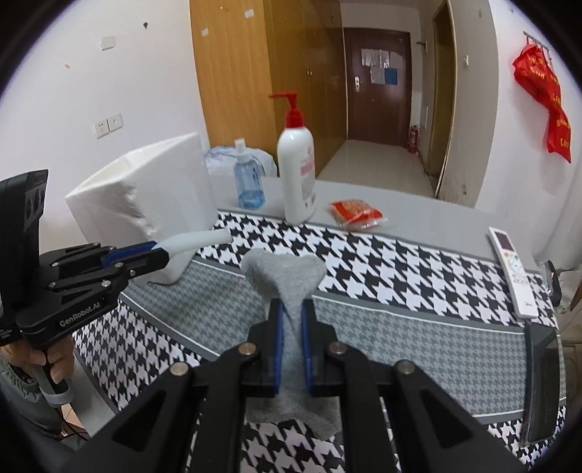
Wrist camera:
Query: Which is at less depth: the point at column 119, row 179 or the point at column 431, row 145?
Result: point at column 119, row 179
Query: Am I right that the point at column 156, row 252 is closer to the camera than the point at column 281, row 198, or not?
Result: Yes.
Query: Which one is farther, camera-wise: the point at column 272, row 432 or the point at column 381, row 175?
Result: point at column 381, row 175
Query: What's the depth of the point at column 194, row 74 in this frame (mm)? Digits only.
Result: 1120
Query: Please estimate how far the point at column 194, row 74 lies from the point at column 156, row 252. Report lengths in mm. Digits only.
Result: 1671
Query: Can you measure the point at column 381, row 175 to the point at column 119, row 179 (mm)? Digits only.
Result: 2481
